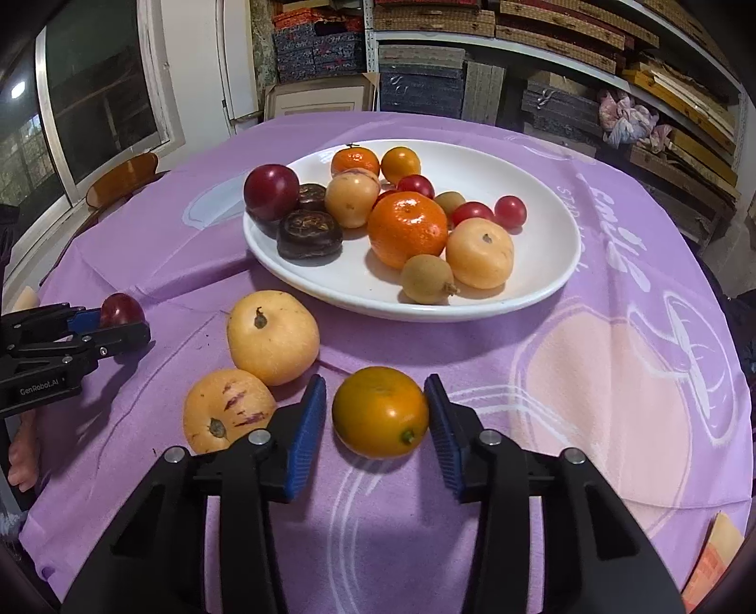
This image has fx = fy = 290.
Prompt: Does the orange measure less than 6cm from side to side? (Y/N)
Response: Y

Prompt: Say the depth of the orange. Round it.
Response: 10cm

